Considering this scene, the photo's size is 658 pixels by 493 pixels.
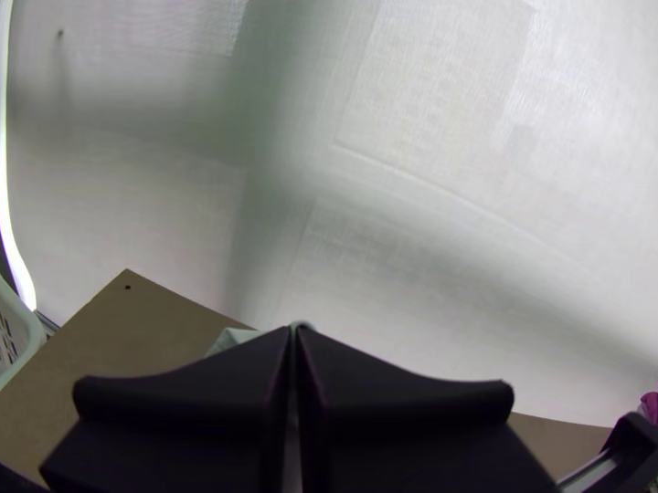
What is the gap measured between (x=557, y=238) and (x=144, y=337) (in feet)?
1.524

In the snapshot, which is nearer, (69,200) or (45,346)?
(45,346)

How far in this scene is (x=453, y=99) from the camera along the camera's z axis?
9.99 inches

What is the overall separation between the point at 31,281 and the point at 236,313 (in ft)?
1.739

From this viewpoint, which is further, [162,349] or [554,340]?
[554,340]

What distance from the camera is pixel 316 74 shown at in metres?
0.257

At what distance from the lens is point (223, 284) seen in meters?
0.383

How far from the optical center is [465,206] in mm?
302

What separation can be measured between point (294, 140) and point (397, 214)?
126 mm

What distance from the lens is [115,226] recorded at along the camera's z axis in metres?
0.360

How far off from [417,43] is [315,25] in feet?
0.301

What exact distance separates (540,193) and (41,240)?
29.73 inches

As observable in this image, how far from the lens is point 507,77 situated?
0.233 m

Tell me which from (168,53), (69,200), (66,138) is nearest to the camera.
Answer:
(168,53)

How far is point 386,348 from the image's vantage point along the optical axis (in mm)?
401

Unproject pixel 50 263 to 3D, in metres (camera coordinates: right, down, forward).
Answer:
(-0.513, 0.029, 0.417)

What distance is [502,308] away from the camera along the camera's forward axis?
1.161 feet

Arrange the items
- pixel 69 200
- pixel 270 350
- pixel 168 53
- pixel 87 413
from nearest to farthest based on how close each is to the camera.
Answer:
pixel 87 413
pixel 270 350
pixel 168 53
pixel 69 200

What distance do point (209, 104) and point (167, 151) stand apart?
75 millimetres

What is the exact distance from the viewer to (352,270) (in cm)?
35.3

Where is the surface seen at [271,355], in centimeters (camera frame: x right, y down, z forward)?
(-1.3, 2.6, 7.1)

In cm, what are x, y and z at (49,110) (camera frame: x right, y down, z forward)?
(-38.1, -19.9, 27.8)

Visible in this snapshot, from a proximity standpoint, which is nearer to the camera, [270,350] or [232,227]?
[270,350]
